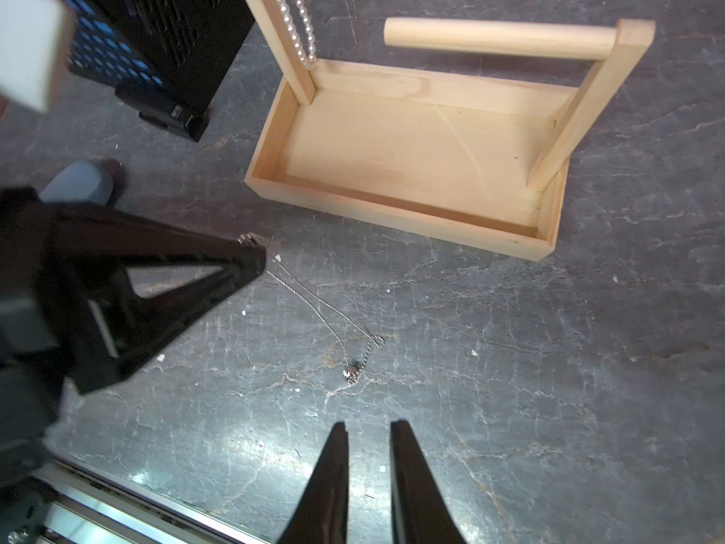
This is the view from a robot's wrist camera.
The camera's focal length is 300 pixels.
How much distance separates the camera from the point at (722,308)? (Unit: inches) 9.8 inches
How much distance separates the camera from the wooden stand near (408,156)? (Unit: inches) 13.0 inches
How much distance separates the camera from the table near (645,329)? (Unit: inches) 10.1 inches
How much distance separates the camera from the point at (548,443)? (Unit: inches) 10.0 inches
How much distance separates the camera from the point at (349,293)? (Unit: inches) 12.3 inches
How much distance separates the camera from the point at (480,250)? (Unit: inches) 11.7 inches
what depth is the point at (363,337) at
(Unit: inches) 11.8 inches
